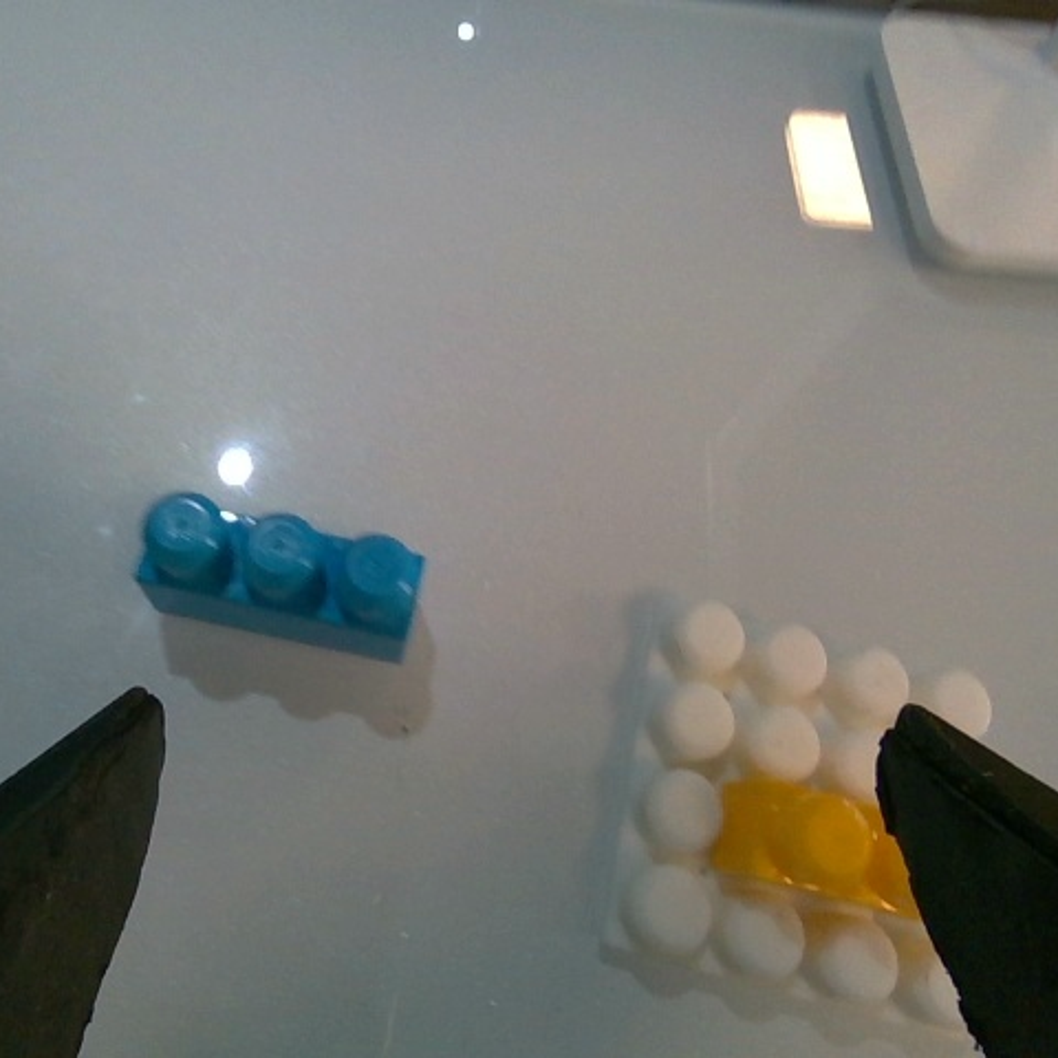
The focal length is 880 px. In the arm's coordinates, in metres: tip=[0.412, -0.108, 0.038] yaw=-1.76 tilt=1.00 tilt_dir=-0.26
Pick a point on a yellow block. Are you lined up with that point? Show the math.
Yellow block: pixel (794, 838)
Where the gripper would land if lowered straight down: (375, 895)
Gap right in the picture ~ 0.123 m
Gap up in the picture ~ 0.014 m
Picture right, in the arm's axes = (cos(yaw), sin(yaw)) = (cos(-1.76), sin(-1.76)) = (-0.188, -0.982)
Picture up, in the arm's axes = (-sin(yaw), cos(yaw)) = (0.982, -0.188)
Move = gap right * picture right + gap up * picture up = 0.123 * (-0.188, -0.982) + 0.014 * (0.982, -0.188) = (-0.009, -0.123) m
Goal = tip + move = (0.412, -0.108) + (-0.009, -0.123) = (0.403, -0.231) m
Distance to move = sqrt((-0.009)**2 + (-0.123)**2) = 0.123 m
Lined up (within 0.02 m)? 0.123 >= 0.02, so no
